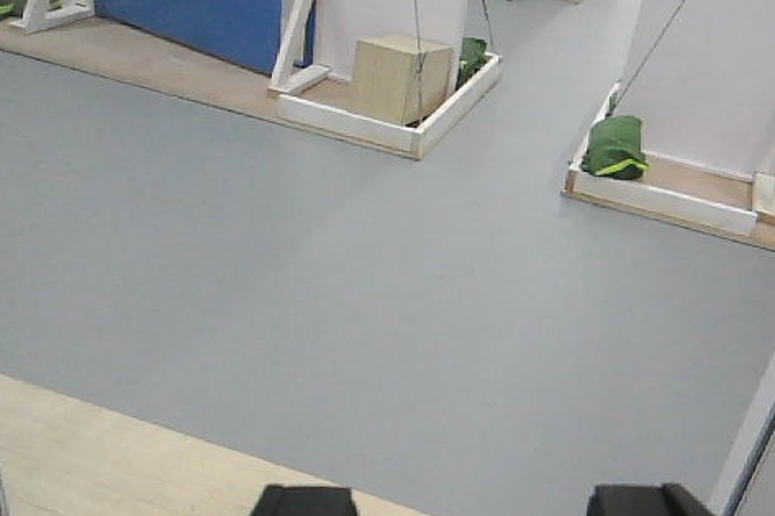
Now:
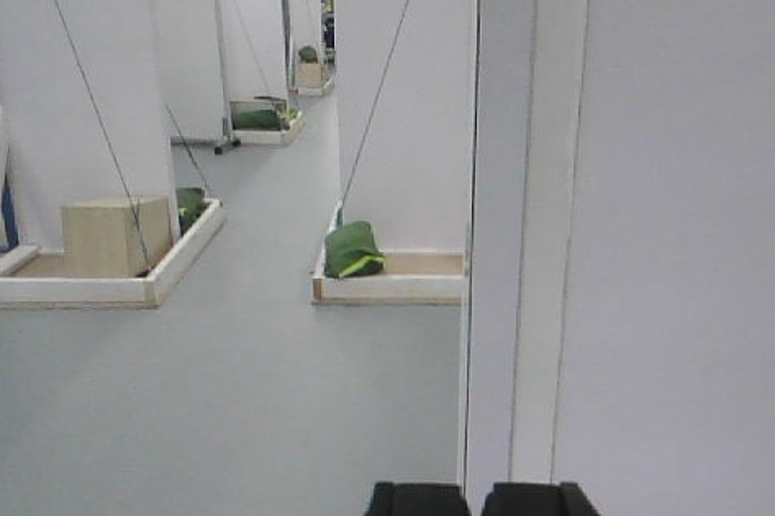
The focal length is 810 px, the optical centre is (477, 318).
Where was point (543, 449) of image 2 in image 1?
out of view
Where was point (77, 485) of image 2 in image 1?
[316, 318]
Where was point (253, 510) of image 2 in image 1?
[457, 392]
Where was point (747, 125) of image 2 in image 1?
out of view
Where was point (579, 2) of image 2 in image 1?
out of view
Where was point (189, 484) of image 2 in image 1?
[408, 347]
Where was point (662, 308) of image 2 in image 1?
out of view
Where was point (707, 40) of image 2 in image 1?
out of view
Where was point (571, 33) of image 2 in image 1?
out of view
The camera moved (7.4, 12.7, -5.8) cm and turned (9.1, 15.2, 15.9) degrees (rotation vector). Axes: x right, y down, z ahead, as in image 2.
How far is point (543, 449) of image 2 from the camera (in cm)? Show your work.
Same point in image 1: out of view, so can't triangulate
Depth by eye ~ 57.7 cm
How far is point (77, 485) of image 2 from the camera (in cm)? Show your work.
Same point in image 1: (316, 318)
Lens distortion: small
Without the rotation = (316, 318) rotated by (-9.1, -15.2, -15.9) degrees = (98, 535)
Disparity in y = 535 - 485 = 50 px
Pixels from centre = 535 - 318 = 217 px
Depth = (focal length * move down - pixels from centre * move ahead) / disparity = (810 * 12.7 - 217 * (-5.8)) / 50 = (10287 - (-1258.6)) / 50 = 11545.6 / 50 = 230.9 cm
